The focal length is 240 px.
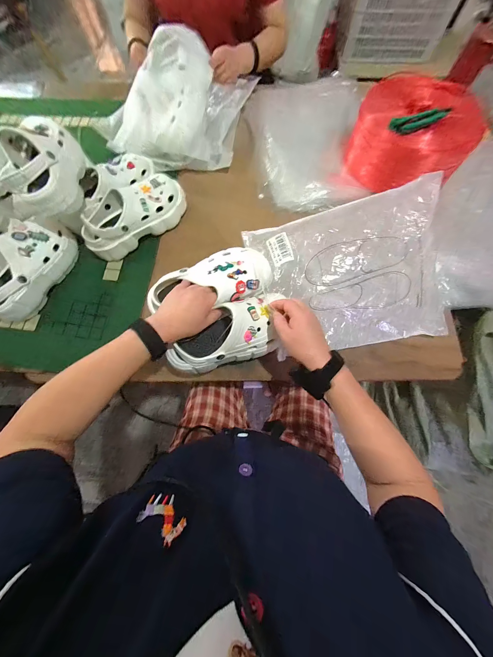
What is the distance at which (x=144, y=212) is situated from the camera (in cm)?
55.4

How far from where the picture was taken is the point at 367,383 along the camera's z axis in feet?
2.769

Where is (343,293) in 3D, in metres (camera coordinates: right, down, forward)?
(0.182, -0.066, 0.450)

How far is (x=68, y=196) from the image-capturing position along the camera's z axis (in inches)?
18.99

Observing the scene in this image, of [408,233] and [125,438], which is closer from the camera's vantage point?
[408,233]

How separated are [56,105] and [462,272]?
1.204m

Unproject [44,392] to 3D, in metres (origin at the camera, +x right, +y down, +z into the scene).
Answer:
(-0.254, 0.080, 0.301)

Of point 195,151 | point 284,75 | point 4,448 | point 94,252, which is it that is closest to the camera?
point 4,448

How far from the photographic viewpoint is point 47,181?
0.455 metres

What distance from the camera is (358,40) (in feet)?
4.502

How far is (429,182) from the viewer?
17.35 inches

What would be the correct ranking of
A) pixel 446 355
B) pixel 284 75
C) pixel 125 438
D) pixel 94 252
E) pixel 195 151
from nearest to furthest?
pixel 446 355
pixel 94 252
pixel 195 151
pixel 125 438
pixel 284 75

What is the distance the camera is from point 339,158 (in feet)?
2.205

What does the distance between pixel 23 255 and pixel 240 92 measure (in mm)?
718

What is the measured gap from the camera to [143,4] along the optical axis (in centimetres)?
70.1

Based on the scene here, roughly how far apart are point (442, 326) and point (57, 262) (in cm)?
83.7

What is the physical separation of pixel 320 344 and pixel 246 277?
18.3 centimetres

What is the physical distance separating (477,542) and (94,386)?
1.395m

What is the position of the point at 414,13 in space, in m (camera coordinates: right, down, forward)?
(0.901, -1.696, 1.286)

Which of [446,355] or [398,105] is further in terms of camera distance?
[398,105]

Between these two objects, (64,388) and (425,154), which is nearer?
(64,388)

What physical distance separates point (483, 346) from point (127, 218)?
2.705 feet

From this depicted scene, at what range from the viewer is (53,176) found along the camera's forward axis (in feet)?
1.500
